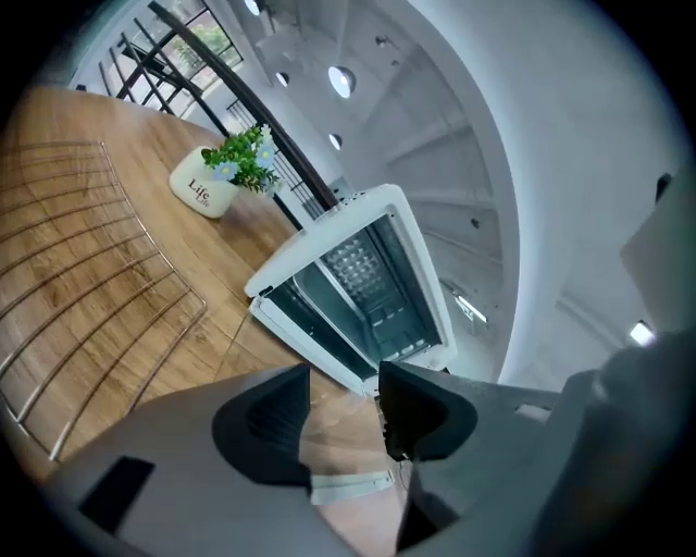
Q1. I'd like to know which is nearer the camera: the spot at (340, 425) or the spot at (368, 412).
A1. the spot at (340, 425)

Q2. What is the distance between the spot at (447, 206) and the spot at (449, 299), measured point to point?
A2. 3.105 m

Q3. At what distance from the camera does the spot at (207, 337) appear?
A3. 0.151 m

